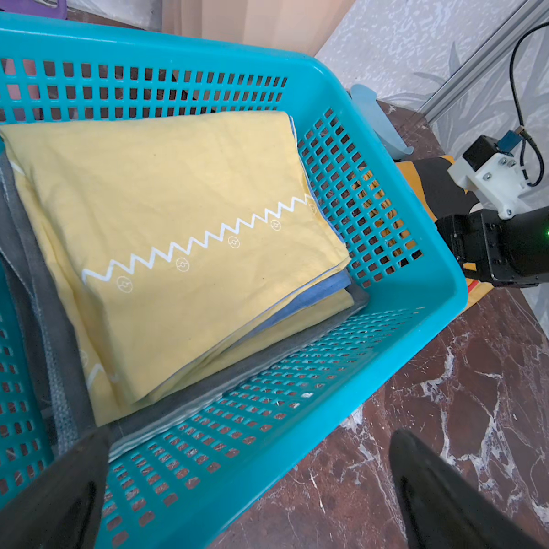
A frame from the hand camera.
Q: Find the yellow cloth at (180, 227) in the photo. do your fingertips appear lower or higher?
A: lower
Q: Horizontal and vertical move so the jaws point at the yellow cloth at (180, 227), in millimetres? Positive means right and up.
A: (-50, 12)
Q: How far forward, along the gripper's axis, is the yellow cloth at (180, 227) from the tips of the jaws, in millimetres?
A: 159
